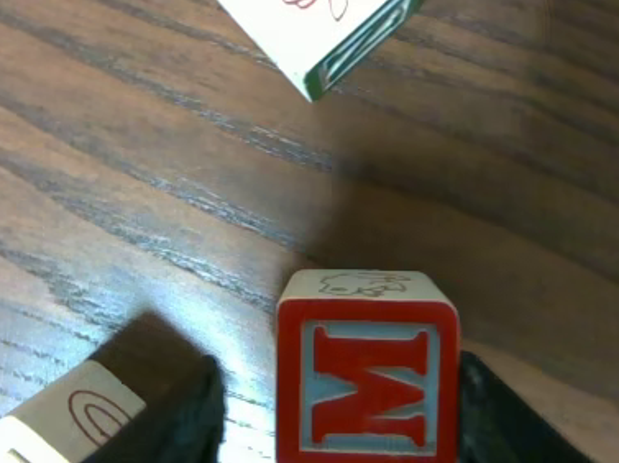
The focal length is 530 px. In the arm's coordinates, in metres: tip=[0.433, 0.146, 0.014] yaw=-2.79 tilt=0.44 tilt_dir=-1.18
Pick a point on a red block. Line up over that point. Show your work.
Red block: pixel (366, 320)
Where the gripper would land: (325, 399)
Offset right in the image ≈ 0.006 m
Offset up in the image ≈ 0.016 m
Image right, in the arm's axes = (cos(yaw), sin(yaw)) = (cos(-2.79), sin(-2.79)) = (-0.939, -0.344)
Image up, in the arm's axes = (-sin(yaw), cos(yaw)) = (0.344, -0.939)
Move = offset right * image right + offset up * image up = 0.006 * (-0.939, -0.344) + 0.016 * (0.344, -0.939) = (0.000, -0.017) m
Goal = tip + move = (0.433, 0.146) + (0.000, -0.017) = (0.433, 0.129) m
Length of the move = sqrt(0.000^2 + (-0.017)^2) = 0.017 m
Already lined up (within 0.02 m)? 0.017 < 0.02, so yes
